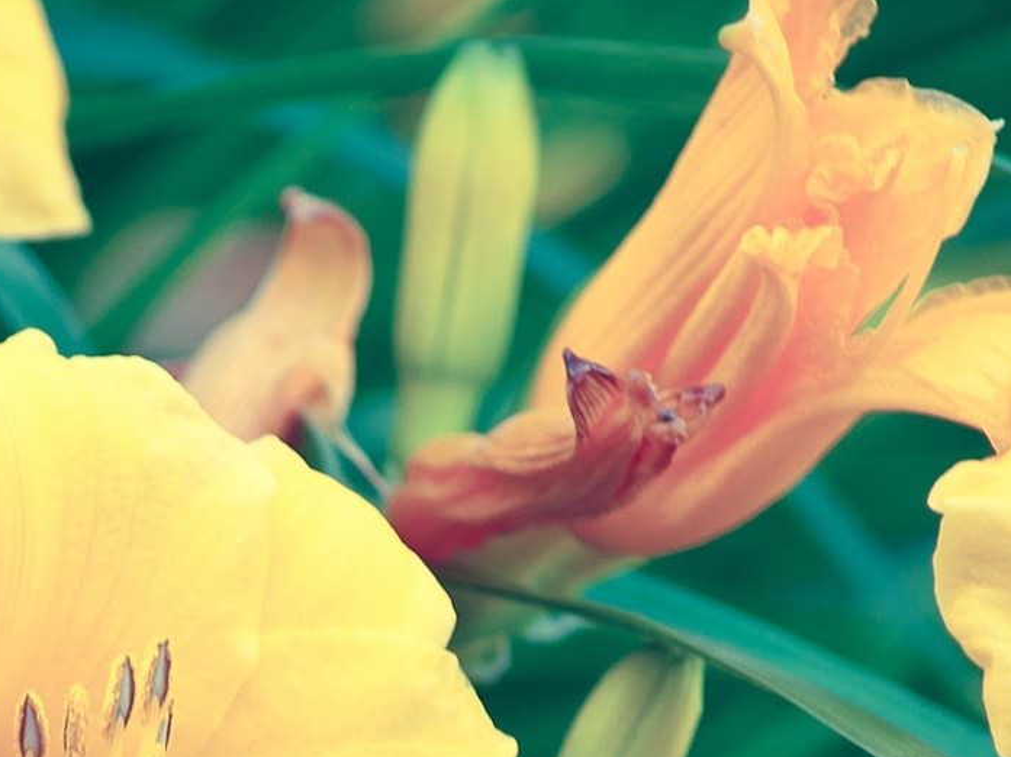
What's the minimum gripper opening that fits around the unopened flower bud located at (464, 241)?
=> 1.0cm
From end to end, how long is the unopened flower bud located at (464, 241)?
A) 6.8cm
B) 14.0cm
C) 1.6cm
D) 3.3cm
=> D
